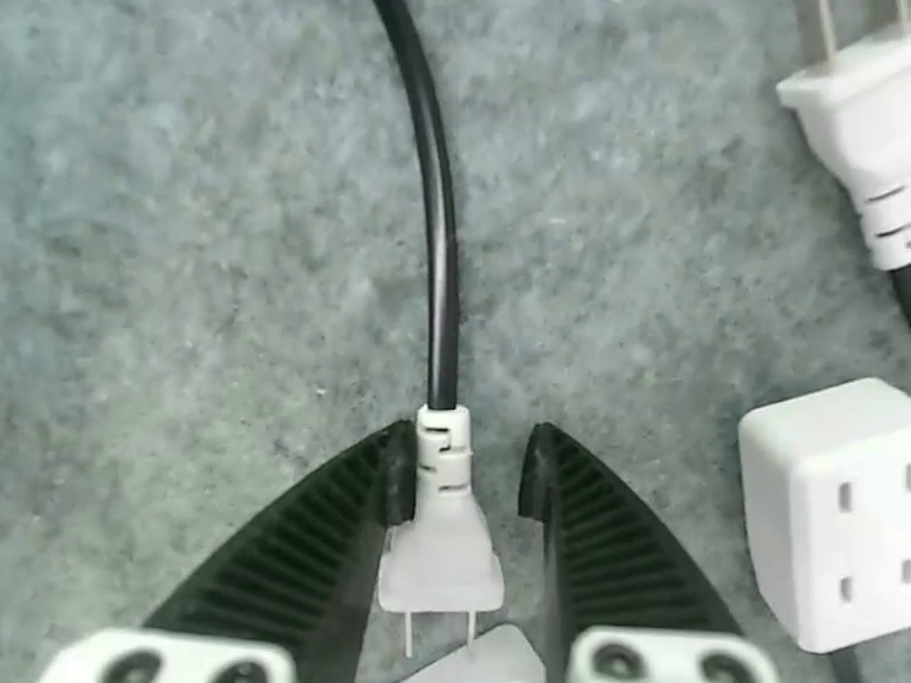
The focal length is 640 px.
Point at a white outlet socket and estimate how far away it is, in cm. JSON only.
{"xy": [826, 512], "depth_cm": 11.0}
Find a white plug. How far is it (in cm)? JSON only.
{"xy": [439, 548], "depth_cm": 11.3}
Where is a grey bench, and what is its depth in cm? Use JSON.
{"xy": [171, 215], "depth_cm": 10.7}
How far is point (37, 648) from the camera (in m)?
0.13
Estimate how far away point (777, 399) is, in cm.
12.7
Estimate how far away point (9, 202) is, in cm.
10.4
